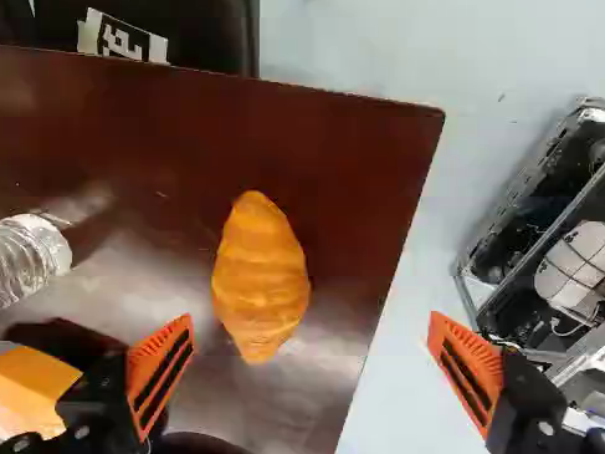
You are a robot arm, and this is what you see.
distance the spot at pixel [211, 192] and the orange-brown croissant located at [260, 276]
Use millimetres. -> 73 millimetres
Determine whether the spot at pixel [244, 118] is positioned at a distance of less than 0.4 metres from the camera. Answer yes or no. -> yes
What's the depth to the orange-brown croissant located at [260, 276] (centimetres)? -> 18.8 centimetres
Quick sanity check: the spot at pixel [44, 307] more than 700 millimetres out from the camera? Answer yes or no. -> no
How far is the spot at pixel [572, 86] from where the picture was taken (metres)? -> 0.739 metres
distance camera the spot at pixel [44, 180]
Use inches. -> 9.7 inches
